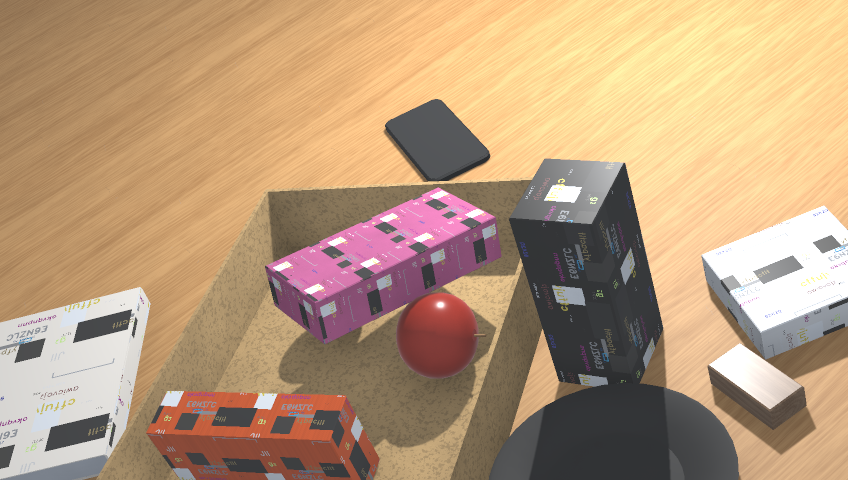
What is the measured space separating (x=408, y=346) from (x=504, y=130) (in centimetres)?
38.5

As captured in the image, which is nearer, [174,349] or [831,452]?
[831,452]

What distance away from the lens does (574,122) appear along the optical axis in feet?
4.448

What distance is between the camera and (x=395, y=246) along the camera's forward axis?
3.597ft

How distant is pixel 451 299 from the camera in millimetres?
1083

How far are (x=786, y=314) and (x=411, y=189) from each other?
379 millimetres

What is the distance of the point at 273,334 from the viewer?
4.004 ft

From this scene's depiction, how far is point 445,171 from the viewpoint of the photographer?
4.392 ft

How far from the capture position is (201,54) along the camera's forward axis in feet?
5.661

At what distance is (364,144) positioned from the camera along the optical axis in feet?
4.719

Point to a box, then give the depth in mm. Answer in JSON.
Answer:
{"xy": [262, 437], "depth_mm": 993}

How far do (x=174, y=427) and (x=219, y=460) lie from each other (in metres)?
0.045

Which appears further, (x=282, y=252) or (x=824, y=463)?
(x=282, y=252)

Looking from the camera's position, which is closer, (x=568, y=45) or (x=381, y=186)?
(x=381, y=186)

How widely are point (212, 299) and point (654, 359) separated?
1.333 feet

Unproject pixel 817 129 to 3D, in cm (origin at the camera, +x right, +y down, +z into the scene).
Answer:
(37.8, -10.6, 123.2)

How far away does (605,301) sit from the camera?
38.56 inches

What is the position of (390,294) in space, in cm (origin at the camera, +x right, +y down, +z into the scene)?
(-2.8, 4.6, 107.8)
